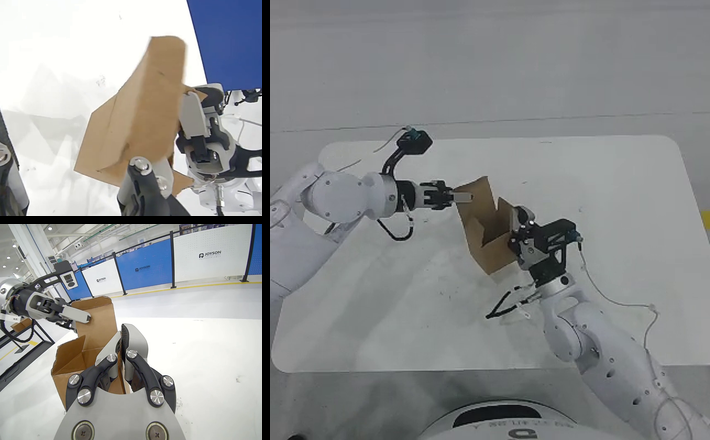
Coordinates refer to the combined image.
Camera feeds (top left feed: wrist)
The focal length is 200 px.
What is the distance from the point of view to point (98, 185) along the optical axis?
1.129 ft

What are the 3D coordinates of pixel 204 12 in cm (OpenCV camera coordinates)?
(35.4, -46.8, 111.4)

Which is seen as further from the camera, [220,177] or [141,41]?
[141,41]

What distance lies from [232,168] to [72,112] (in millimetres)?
226

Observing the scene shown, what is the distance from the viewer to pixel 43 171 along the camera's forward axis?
0.260 meters

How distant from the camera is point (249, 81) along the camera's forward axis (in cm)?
120.0

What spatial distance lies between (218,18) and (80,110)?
101.8cm

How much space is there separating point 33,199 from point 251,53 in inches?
46.46

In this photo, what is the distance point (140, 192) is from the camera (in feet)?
0.282

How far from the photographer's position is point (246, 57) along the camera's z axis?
3.747 ft

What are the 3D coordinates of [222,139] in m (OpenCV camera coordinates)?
(0.089, 0.032, 0.229)

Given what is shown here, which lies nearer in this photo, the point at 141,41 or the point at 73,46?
the point at 73,46

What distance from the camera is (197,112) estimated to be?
205mm

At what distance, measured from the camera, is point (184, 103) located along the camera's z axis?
0.667 feet

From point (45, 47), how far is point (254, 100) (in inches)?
149.42

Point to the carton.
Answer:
(145,92)

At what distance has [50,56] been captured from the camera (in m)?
0.273

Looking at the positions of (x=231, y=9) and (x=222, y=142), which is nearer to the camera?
(x=222, y=142)
